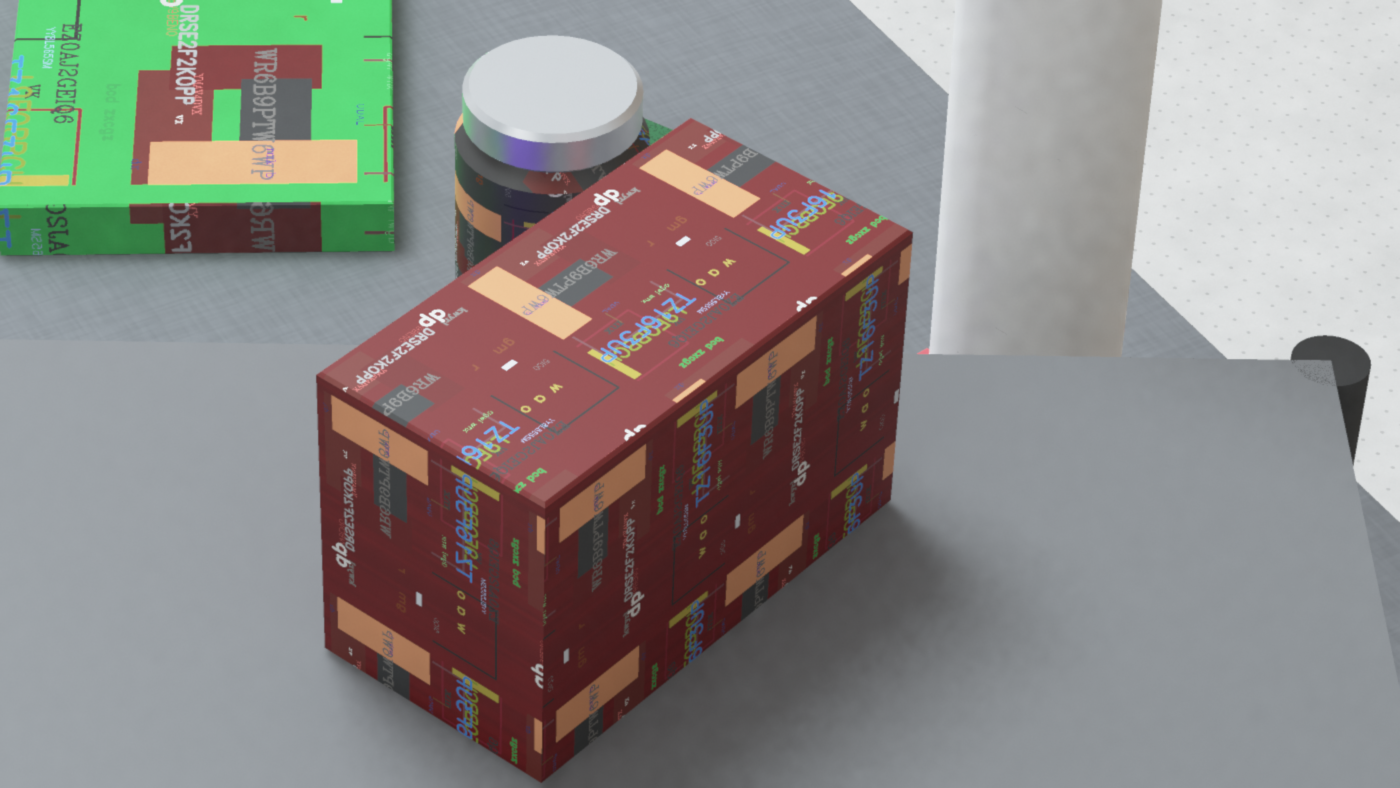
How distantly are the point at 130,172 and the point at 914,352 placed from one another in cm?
27.9

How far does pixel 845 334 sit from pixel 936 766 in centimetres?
9.4

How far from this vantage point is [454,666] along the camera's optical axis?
0.88 metres

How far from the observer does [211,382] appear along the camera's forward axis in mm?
974

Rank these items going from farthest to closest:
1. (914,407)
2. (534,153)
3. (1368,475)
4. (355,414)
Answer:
1. (1368,475)
2. (534,153)
3. (914,407)
4. (355,414)

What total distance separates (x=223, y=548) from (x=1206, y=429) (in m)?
0.23

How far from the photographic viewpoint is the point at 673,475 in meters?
0.86

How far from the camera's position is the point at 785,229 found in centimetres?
89.8

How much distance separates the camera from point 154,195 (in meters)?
1.44

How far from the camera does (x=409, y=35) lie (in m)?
1.56

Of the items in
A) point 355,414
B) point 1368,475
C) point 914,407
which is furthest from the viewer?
point 1368,475

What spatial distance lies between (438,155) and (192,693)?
628 mm

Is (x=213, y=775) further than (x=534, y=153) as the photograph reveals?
No

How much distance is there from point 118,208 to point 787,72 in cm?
26.3

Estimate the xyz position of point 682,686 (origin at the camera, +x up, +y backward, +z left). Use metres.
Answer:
(-0.063, -0.901, 0.004)

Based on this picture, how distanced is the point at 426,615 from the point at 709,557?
63 millimetres

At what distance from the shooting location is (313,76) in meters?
1.50

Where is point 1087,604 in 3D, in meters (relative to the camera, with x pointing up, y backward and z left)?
(-0.046, -0.925, -0.086)

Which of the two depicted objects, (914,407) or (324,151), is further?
(324,151)

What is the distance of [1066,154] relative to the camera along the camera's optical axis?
1044mm

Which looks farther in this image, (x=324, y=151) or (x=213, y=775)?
(x=324, y=151)

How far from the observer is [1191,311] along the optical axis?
2537 millimetres

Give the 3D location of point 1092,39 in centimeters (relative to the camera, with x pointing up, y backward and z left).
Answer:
(8.6, -102.2, -9.6)
